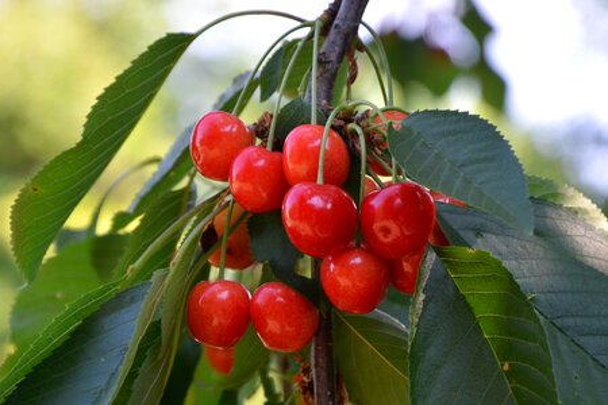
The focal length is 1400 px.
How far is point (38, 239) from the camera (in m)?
0.499
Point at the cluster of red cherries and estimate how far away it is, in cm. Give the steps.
Position in the image: (308, 230)
Endpoints: (189, 297), (416, 184)
Size in the image = sqrt((416 - 189)^2 + (297 - 184)^2) = 254 px
Real size ≈ 7.5 cm
Distance = focal length * real size / size in the image = 1400 * 7.5 / 254 = 41.3 cm
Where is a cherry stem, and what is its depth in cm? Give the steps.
Position in the image: (283, 89)
Endpoints: (266, 147), (304, 37)
Size in the image = sqrt((304 - 266)^2 + (147 - 37)^2) = 116 px
Real size ≈ 3.6 cm
Distance = focal length * real size / size in the image = 1400 * 3.6 / 116 = 43.4 cm
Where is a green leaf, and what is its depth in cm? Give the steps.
Position in the image: (89, 153)
Endpoints: (14, 253), (176, 34)
Size in the image = sqrt((176 - 14)^2 + (253 - 34)^2) = 272 px
Real size ≈ 9.7 cm
Distance = focal length * real size / size in the image = 1400 * 9.7 / 272 = 49.9 cm
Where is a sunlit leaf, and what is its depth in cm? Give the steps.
Position in the image: (464, 162)
Endpoints: (403, 123), (531, 207)
Size in the image = sqrt((531 - 403)^2 + (207 - 123)^2) = 153 px
Real size ≈ 4.2 cm
Distance = focal length * real size / size in the image = 1400 * 4.2 / 153 = 38.4 cm
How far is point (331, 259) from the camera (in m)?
0.408
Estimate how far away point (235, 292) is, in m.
0.429
